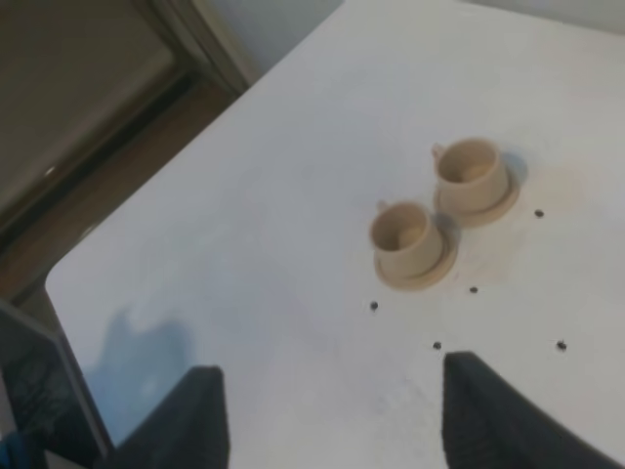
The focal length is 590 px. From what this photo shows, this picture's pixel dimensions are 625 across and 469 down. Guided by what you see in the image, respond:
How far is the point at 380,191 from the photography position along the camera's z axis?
603mm

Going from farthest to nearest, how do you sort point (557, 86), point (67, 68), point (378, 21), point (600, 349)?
1. point (67, 68)
2. point (378, 21)
3. point (557, 86)
4. point (600, 349)

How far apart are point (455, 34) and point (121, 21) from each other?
197.7 centimetres

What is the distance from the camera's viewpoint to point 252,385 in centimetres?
52.8

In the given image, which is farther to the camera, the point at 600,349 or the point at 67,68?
the point at 67,68

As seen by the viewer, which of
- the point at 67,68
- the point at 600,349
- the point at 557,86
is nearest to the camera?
the point at 600,349

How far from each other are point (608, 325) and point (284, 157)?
1.388 ft

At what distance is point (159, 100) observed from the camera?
2573 millimetres

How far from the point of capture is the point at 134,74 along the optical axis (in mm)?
2486

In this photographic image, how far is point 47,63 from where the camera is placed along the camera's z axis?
7.540 ft

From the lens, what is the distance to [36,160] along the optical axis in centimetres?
248.1

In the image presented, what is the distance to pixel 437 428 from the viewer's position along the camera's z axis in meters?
0.425

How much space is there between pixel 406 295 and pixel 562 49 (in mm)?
307

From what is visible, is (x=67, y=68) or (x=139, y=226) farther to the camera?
(x=67, y=68)

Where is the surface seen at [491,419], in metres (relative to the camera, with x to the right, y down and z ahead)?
(0.028, 0.028, 0.092)

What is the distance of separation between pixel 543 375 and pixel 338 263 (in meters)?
0.219

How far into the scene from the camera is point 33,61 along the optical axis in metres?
2.272

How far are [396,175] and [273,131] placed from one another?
8.98 inches

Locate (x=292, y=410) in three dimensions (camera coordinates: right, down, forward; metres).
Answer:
(-0.015, 0.144, 0.492)

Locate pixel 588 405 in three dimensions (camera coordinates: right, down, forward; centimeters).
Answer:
(18.1, 10.9, 38.8)

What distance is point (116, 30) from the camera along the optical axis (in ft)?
7.729

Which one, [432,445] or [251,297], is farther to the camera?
[251,297]

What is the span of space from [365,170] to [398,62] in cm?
17.8
